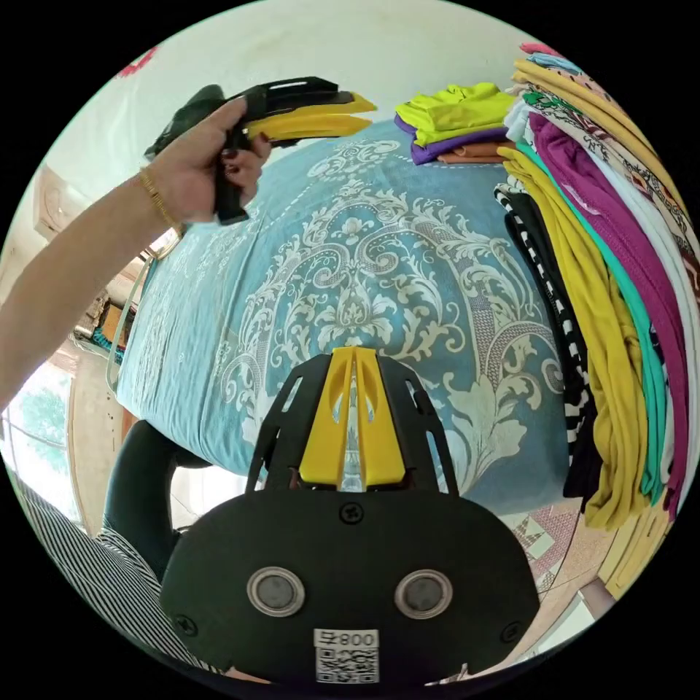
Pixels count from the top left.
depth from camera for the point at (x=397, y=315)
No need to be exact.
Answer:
about 0.25 metres
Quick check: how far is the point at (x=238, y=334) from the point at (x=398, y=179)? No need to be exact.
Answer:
about 0.48 metres
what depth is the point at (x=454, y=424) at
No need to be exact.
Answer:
about 0.18 metres
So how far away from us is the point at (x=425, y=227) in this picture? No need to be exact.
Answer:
about 0.27 metres
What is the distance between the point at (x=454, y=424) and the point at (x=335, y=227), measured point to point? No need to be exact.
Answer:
about 0.39 metres
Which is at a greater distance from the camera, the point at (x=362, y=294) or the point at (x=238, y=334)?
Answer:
the point at (x=238, y=334)
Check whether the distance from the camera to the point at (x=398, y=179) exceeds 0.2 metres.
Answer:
yes
